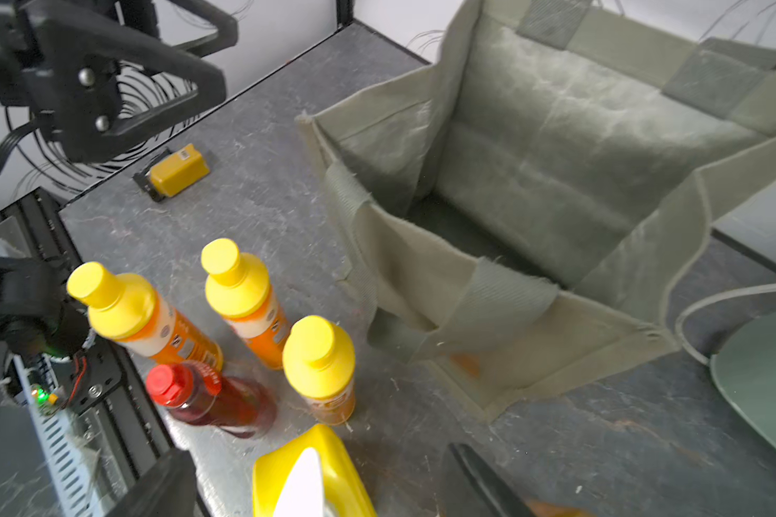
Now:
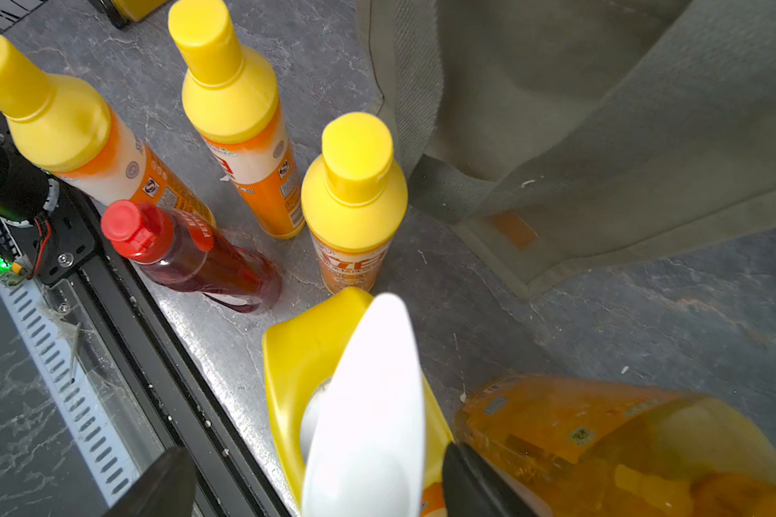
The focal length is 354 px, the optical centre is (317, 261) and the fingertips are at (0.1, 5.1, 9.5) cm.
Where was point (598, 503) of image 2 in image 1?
out of view
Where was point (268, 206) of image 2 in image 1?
[264, 349]
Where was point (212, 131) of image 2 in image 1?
[225, 312]
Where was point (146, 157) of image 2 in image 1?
[175, 319]
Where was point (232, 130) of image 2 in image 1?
[238, 311]
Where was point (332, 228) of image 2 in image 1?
[303, 383]
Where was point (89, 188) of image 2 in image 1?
[133, 346]
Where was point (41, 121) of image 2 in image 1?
[113, 310]
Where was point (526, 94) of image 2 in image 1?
[439, 280]
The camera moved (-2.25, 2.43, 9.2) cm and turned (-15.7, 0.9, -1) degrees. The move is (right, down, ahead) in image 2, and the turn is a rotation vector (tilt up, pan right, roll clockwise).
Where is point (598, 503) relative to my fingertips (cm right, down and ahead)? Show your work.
Match in image 1: out of view, so can't triangulate
Depth ≈ 15.4 cm
Right of the camera ≈ 12.3 cm
Down from the camera ≈ 9.9 cm
Offset = (right, down, depth) - fingertips = (12.3, 9.9, 15.4) - (0.1, 5.1, 9.5) = (12.2, 4.8, 5.9) cm
If I closed now, would that point be between the fingertips? no
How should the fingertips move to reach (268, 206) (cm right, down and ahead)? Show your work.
Match in image 1: (264, 349)
Lens distortion: small, but non-square pixels can throw off triangulation
Depth ≈ 29.1 cm
Right of the camera ≈ -4.0 cm
Down from the camera ≈ -4.2 cm
Offset = (right, down, depth) - fingertips = (-4.0, -4.2, 29.1) - (0.1, 5.1, 9.5) = (-4.1, -9.3, 19.6) cm
If I closed now, would that point be between the fingertips? no
